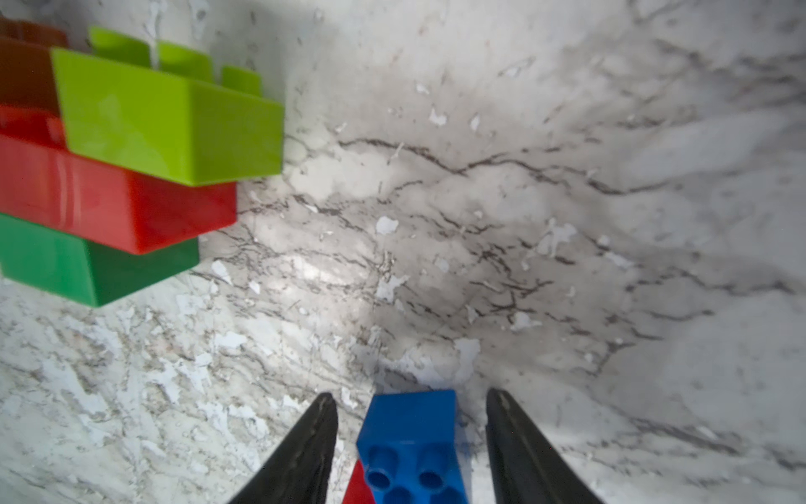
Viewed in portrait after an anticlockwise quarter-turn, does the long red brick at x=108, y=200 lie toward the bottom or top? Format: JSON

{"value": "bottom"}

If this picture were projected onto a translucent screen, which side would the long red brick at x=108, y=200 be on for someone watching from behind it: left or right? Format: JSON

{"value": "right"}

